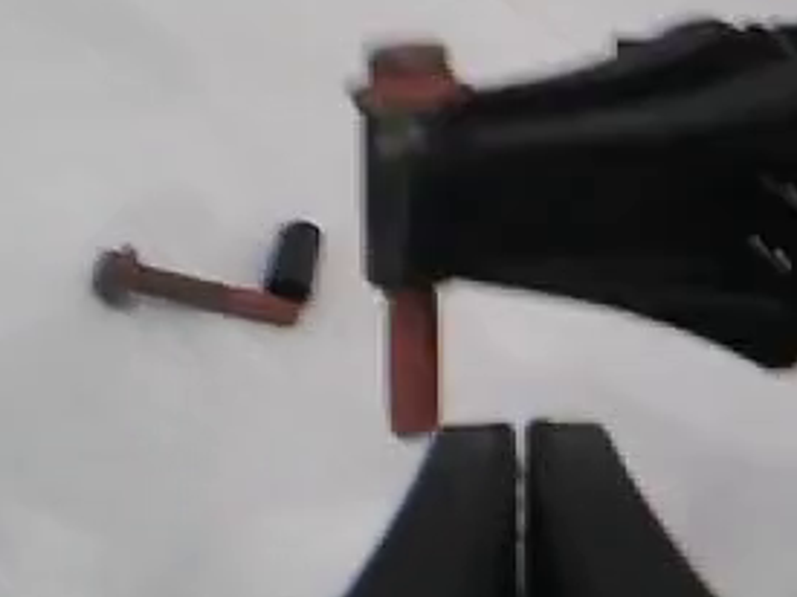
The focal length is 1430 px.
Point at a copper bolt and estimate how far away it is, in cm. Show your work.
Pixel: (117, 279)
Opposite edges: (93, 273), (277, 295)
Apparent size = sqrt((277 - 93)^2 + (295 - 273)^2) = 185 px
Real size: about 6.6 cm
Depth = focal length * real size / apparent size = 1430 * 6.6 / 185 = 51.0 cm
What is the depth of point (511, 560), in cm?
9.6
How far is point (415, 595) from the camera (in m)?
0.088
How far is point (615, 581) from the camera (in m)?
0.089
